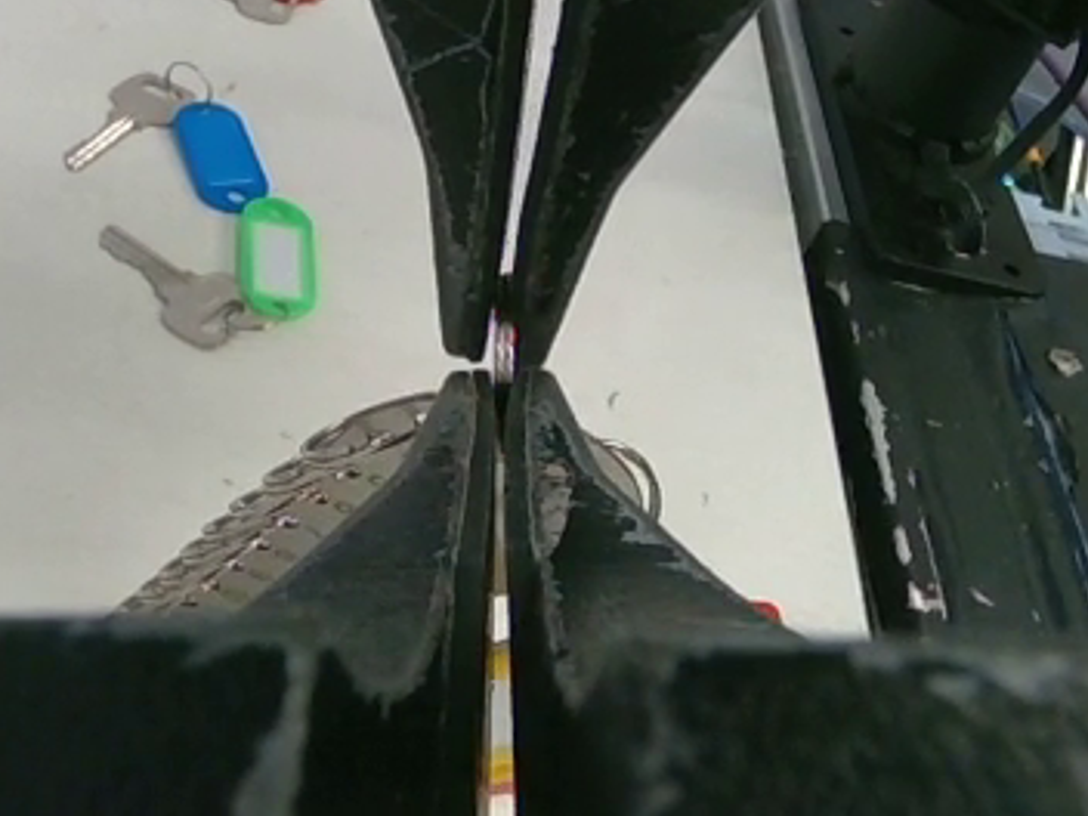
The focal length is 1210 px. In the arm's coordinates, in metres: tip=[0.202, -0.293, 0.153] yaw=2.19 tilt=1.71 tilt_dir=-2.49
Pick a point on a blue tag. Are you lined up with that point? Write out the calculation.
Blue tag: pixel (214, 143)
Going straight down, the gripper lands at: (500, 388)
Gap right in the picture ~ -0.064 m
Gap up in the picture ~ 0.203 m
Picture right, in the arm's axes = (cos(yaw), sin(yaw)) = (cos(2.19), sin(2.19)) = (-0.580, 0.814)
Picture up, in the arm's axes = (-sin(yaw), cos(yaw)) = (-0.814, -0.580)
Move = gap right * picture right + gap up * picture up = -0.064 * (-0.580, 0.814) + 0.203 * (-0.814, -0.580) = (-0.128, -0.170) m
New position = tip + move = (0.202, -0.293) + (-0.128, -0.170) = (0.074, -0.463) m
Length of the move = sqrt((-0.128)**2 + (-0.170)**2) = 0.213 m
Lined up (within 0.02 m)? 0.213 >= 0.02, so no
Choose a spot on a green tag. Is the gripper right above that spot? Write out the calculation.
Green tag: pixel (276, 233)
Going straight down, the gripper lands at: (500, 388)
Gap right in the picture ~ -0.039 m
Gap up in the picture ~ 0.169 m
Picture right, in the arm's axes = (cos(yaw), sin(yaw)) = (cos(2.19), sin(2.19)) = (-0.580, 0.814)
Picture up, in the arm's axes = (-sin(yaw), cos(yaw)) = (-0.814, -0.580)
Move = gap right * picture right + gap up * picture up = -0.039 * (-0.580, 0.814) + 0.169 * (-0.814, -0.580) = (-0.115, -0.130) m
New position = tip + move = (0.202, -0.293) + (-0.115, -0.130) = (0.087, -0.423) m
Length of the move = sqrt((-0.115)**2 + (-0.130)**2) = 0.174 m
Lined up (within 0.02 m)? 0.174 >= 0.02, so no
